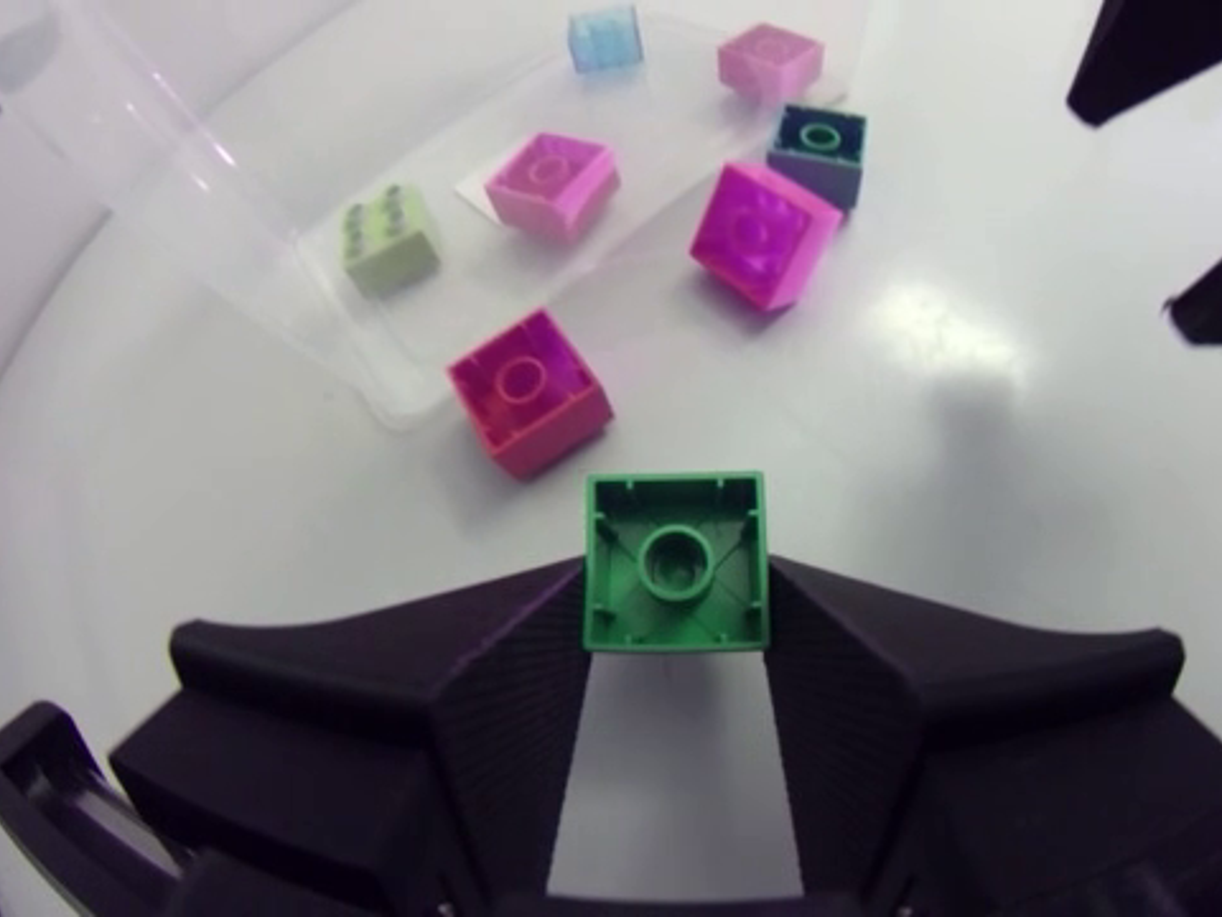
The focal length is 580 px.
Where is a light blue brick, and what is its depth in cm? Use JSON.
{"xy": [607, 42], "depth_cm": 21.8}
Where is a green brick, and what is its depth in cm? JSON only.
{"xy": [675, 523], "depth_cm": 10.9}
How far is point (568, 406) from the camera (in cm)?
13.6
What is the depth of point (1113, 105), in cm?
9.8
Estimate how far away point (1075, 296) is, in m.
0.162
